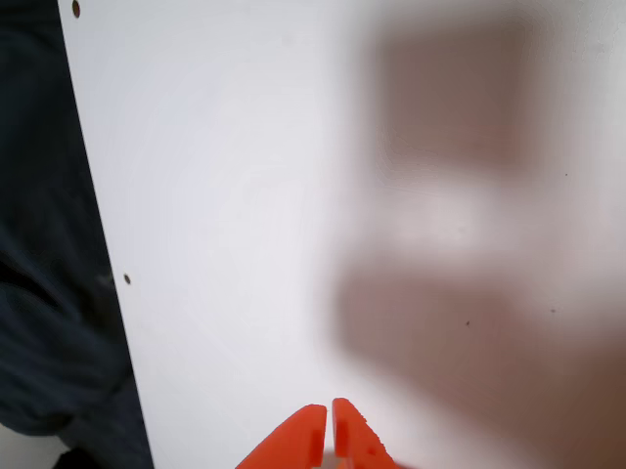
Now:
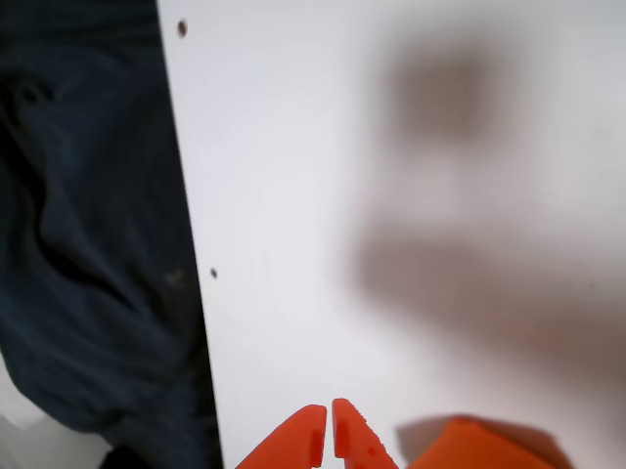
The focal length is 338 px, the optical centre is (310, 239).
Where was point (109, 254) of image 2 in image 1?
[32, 252]
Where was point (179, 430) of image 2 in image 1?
[128, 436]
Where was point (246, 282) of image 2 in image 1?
[157, 292]
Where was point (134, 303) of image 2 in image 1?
[63, 305]
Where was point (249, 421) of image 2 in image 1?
[174, 440]
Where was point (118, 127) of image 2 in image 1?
[36, 113]
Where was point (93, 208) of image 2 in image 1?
[12, 201]
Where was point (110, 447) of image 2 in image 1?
[66, 449]
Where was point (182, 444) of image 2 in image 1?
[132, 450]
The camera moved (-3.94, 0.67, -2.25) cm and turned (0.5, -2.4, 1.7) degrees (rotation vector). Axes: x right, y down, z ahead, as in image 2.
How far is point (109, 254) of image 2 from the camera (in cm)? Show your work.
In image 1: (32, 252)
Lens distortion: small
Without the rotation = (32, 252) rotated by (-0.5, 2.4, -1.7) degrees = (55, 262)
Parallax in x = 55 - 109 = -54 px
Pixels from centre = 55 - 310 = -255 px
Depth = (focal length * move right - pixels from centre * move ahead) / parallax = (338 * (-3.94) - (-255) * (-2.25)) / (-54) = (-1331.72 - 573.75) / (-54) = -1905.47 / (-54) = 35.3 cm
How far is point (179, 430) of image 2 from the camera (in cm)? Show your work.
In image 1: (128, 436)
Lens distortion: small
Without the rotation = (128, 436) rotated by (-0.5, 2.4, -1.7) degrees = (151, 441)
Parallax in x = 151 - 179 = -28 px
Pixels from centre = 151 - 310 = -159 px
Depth = (focal length * move right - pixels from centre * move ahead) / parallax = (338 * (-3.94) - (-159) * (-2.25)) / (-28) = (-1331.72 - 357.75) / (-28) = -1689.47 / (-28) = 60.3 cm
